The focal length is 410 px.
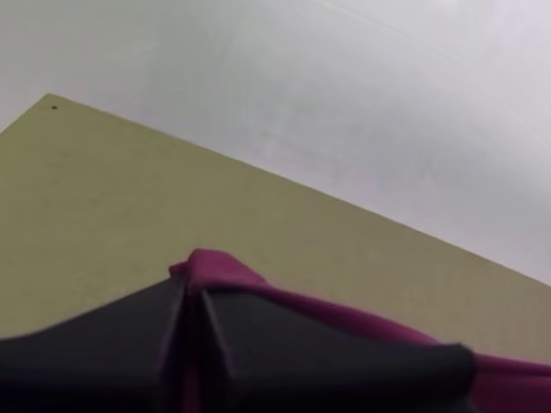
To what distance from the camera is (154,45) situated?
42.6cm

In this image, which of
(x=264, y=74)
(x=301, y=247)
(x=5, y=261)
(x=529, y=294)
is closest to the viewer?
(x=5, y=261)

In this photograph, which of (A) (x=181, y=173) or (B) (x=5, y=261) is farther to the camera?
(A) (x=181, y=173)

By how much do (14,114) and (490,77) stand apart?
0.636m

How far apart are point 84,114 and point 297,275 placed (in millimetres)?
289

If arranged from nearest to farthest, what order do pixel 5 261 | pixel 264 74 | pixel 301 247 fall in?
pixel 5 261 → pixel 301 247 → pixel 264 74

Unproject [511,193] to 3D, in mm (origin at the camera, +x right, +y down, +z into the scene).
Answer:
(356, -13, 533)

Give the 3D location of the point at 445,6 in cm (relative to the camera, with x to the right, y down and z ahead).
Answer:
(20.3, -21.6, 39.1)

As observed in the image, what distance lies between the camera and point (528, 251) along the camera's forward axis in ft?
1.943

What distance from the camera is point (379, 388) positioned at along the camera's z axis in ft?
0.139

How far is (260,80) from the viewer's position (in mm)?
454

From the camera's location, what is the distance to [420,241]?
488 millimetres

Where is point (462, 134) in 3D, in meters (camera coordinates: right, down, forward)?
(0.246, -0.087, 0.484)

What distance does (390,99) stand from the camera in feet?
1.517

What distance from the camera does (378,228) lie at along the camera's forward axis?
472 mm

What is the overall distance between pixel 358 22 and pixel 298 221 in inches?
8.89

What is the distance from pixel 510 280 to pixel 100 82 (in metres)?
0.625

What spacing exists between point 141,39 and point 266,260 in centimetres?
28.6

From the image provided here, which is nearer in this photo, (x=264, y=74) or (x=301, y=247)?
(x=301, y=247)

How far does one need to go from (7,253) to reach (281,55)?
345mm

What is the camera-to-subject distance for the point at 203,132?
493 millimetres

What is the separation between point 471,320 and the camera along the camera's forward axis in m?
0.418
